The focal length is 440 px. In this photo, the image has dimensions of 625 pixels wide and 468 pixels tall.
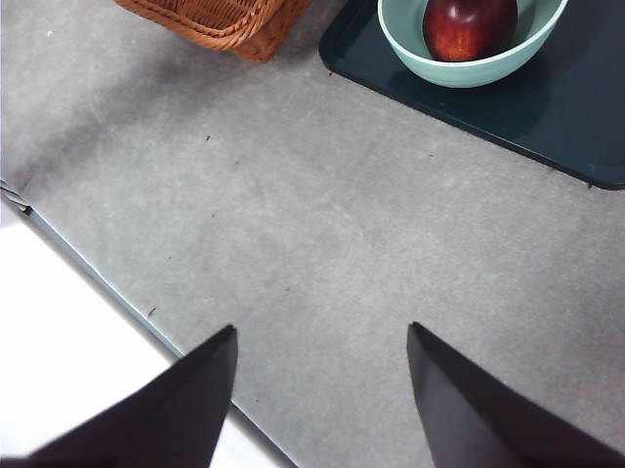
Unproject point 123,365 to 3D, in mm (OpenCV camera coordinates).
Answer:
(-153, 103, 344)

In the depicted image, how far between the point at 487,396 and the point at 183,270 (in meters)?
0.308

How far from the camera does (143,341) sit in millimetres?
347

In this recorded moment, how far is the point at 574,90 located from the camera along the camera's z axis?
0.987 feet

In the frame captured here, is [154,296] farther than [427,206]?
Yes

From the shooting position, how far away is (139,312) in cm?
35.6

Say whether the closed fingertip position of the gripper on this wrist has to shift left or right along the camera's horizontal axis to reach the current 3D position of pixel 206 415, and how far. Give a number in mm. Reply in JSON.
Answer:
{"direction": "left", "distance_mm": 26}

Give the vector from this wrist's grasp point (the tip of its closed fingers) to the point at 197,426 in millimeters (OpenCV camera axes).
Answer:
(-27, 11, -30)

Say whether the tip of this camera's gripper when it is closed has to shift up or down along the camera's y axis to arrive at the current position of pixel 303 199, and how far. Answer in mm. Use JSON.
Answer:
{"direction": "up", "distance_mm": 56}

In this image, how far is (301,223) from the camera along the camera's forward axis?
0.336 meters

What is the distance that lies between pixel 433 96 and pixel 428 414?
10.93 inches

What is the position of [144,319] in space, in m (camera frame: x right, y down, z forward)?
(-0.141, 0.069, 0.353)

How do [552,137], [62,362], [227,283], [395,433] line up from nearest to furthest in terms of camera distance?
[395,433] < [552,137] < [227,283] < [62,362]

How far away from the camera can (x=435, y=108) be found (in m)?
0.327

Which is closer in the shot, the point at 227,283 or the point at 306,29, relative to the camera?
the point at 227,283

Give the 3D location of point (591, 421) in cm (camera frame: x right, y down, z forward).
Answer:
(14.9, 10.4, 24.2)

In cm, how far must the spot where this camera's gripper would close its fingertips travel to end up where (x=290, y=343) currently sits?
19.3

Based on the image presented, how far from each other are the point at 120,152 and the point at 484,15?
333 millimetres

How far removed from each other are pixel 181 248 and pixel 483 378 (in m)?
0.312

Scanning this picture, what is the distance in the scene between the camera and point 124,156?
1.373ft

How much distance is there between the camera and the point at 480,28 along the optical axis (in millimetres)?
287

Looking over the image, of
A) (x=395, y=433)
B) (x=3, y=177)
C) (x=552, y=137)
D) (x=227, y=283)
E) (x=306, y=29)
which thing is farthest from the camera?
(x=3, y=177)

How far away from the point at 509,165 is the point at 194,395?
27.4 centimetres

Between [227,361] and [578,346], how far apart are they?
8.96 inches

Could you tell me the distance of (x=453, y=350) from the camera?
10.3 centimetres

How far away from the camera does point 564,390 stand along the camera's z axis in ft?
0.821

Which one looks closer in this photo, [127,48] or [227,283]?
[227,283]
